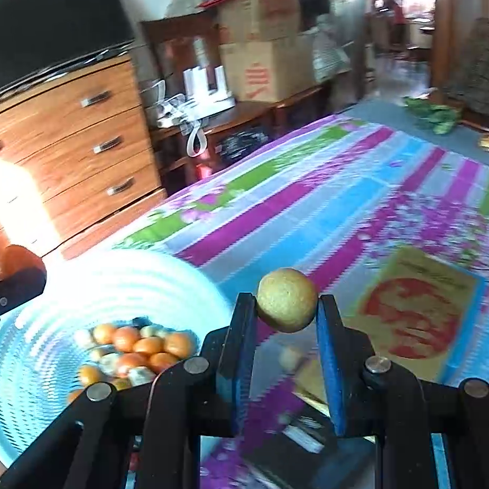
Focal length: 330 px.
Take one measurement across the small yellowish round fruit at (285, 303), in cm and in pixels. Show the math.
True size ≈ 2.4 cm
Edge pixels: (278, 331), (294, 269)
Size in the image = sqrt((294 - 278)^2 + (331 - 269)^2) = 64 px
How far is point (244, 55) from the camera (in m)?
1.466
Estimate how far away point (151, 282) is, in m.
0.428
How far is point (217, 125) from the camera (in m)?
1.381
